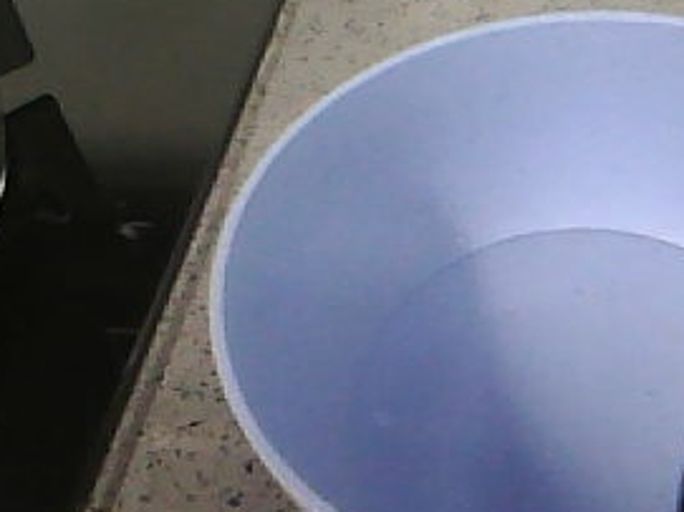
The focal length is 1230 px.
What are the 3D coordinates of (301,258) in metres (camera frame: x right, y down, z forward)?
(-0.009, 0.001, 0.283)

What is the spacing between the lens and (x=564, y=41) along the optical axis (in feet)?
0.960

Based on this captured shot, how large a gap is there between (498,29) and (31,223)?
0.521 ft

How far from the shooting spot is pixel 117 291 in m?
0.345

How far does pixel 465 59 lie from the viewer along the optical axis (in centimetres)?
29.0

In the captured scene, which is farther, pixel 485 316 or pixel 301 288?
pixel 485 316

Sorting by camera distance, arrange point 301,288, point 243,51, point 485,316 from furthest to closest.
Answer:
point 243,51
point 485,316
point 301,288

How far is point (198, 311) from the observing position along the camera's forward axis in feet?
1.123

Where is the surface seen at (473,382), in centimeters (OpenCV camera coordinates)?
(3.2, 3.1, 30.3)

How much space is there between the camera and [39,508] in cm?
30.3

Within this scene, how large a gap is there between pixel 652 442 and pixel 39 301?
0.170 m

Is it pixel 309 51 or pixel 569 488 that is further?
pixel 309 51

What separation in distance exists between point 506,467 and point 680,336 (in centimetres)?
5.4

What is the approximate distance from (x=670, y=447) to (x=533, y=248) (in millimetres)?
63

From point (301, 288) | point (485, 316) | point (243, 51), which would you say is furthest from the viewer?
point (243, 51)

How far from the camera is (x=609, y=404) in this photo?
0.963ft

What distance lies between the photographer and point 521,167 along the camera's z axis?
312mm

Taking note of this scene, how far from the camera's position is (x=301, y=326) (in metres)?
0.282

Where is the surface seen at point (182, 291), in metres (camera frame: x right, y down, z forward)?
(-0.044, 0.010, 0.346)

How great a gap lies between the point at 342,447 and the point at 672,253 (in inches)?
3.88

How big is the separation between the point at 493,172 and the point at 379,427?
7.0 centimetres

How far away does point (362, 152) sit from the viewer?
0.290m

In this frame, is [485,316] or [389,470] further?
[485,316]
